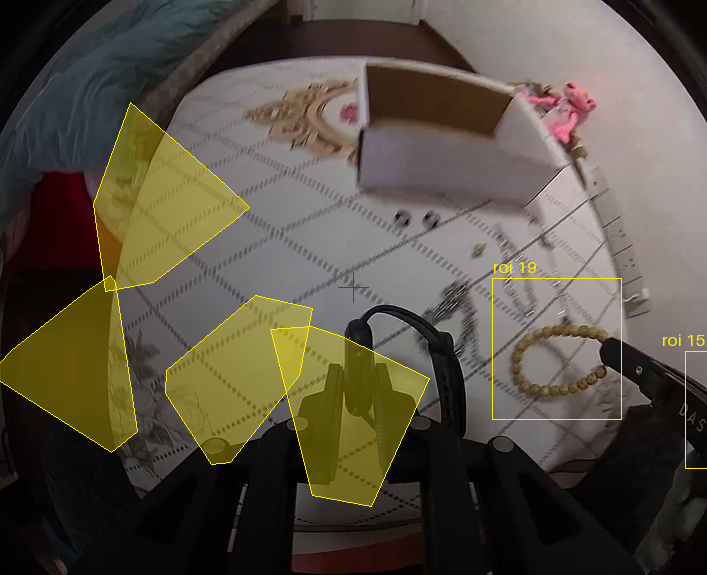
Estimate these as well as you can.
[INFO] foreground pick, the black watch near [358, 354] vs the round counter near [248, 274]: the black watch
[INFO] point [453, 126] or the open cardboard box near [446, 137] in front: the open cardboard box near [446, 137]
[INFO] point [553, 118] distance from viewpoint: 51.4 centimetres
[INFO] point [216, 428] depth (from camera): 16.8 centimetres
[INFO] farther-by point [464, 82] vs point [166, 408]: 3.5 centimetres
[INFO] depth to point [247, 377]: 18.1 centimetres
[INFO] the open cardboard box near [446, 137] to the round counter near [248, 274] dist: 18.4 centimetres
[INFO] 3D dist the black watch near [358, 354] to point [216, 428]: 14.1 centimetres
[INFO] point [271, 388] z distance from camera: 18.1 centimetres
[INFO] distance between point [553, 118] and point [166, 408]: 104.9 centimetres
